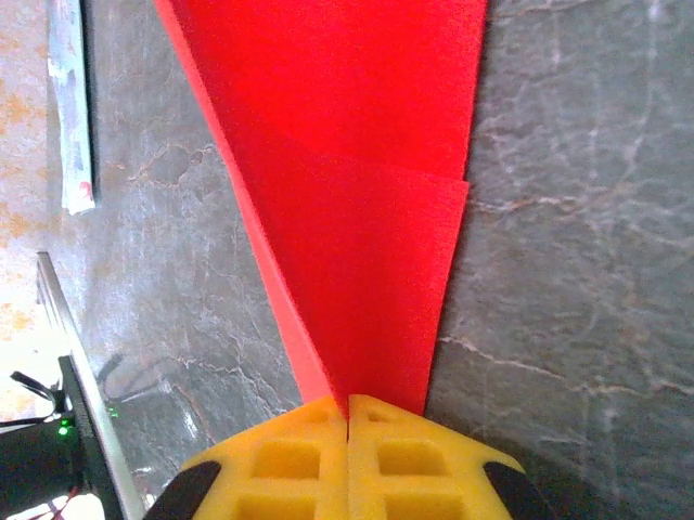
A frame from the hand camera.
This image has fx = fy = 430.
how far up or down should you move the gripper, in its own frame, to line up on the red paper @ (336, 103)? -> 0.062 meters up
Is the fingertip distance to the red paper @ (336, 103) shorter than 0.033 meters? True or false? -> False
